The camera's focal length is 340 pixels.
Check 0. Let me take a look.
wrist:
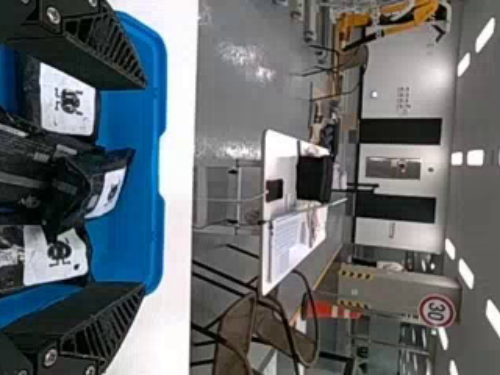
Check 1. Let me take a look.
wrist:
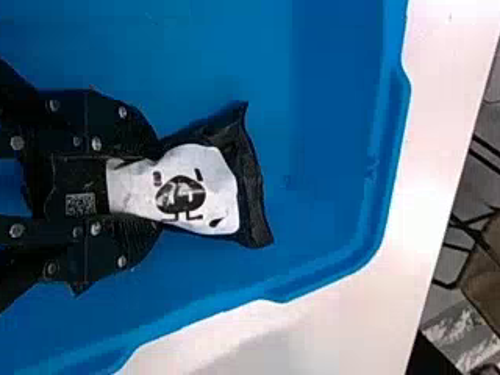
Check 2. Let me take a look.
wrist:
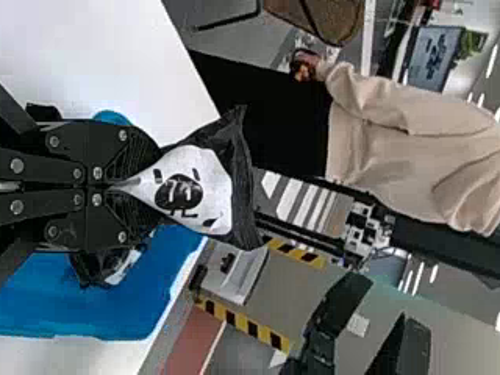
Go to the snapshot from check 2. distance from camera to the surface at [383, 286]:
2.47 m
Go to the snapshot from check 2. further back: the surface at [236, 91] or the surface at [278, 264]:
the surface at [278, 264]
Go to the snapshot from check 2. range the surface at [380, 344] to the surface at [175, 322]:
1.49 m
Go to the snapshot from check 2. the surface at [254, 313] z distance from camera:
2.54 m
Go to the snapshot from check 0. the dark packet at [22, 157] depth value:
0.30 m
